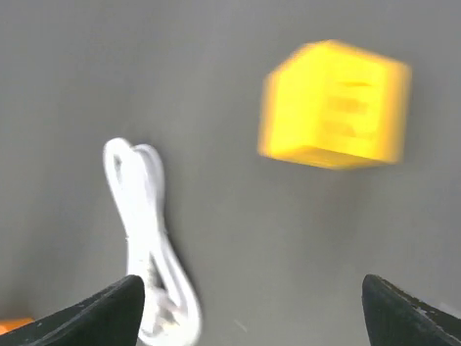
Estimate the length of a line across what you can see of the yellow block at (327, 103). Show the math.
Real size ≈ 11.4 cm
Edge pixels: (263, 96), (406, 112)
Apparent size = √((406 - 263)² + (112 - 96)²) = 144 px
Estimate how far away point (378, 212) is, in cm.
28.4
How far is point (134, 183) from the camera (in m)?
0.333
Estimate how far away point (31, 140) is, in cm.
39.9
